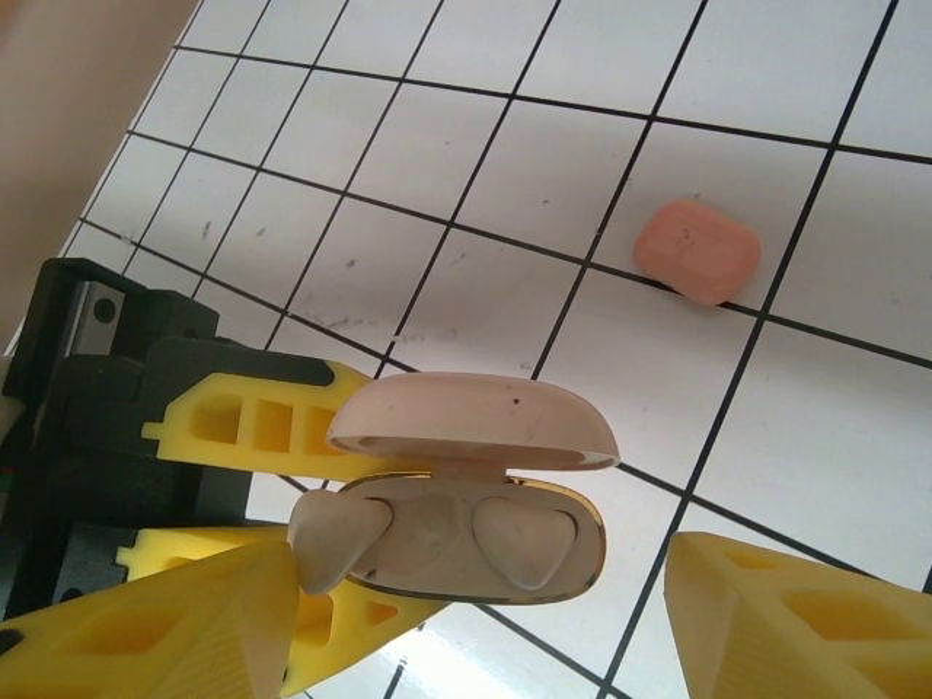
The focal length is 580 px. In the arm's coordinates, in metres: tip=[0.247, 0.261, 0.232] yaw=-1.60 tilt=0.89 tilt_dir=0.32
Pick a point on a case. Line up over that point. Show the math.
Case: at (575, 516)
Spot straight below the gripper: (501, 567)
Gap right in the picture ≈ 0.013 m
Gap up in the picture ≈ 0.008 m
Picture right, in the arm's axes = (cos(yaw), sin(yaw)) = (cos(-1.60), sin(-1.60)) = (-0.029, -1.000)
Picture up, in the arm's axes = (-sin(yaw), cos(yaw)) = (1.000, -0.029)
Move = gap right × picture right + gap up × picture up = 0.013 × (-0.029, -1.000) + 0.008 × (1.000, -0.029) = (0.008, -0.013) m
Goal = tip + move = (0.247, 0.261) + (0.008, -0.013) = (0.255, 0.248) m
Distance to move = √(0.008² + (-0.013)²) = 0.015 m
Lined up to begin with (within 0.02 m)? 0.015 < 0.02, so yes
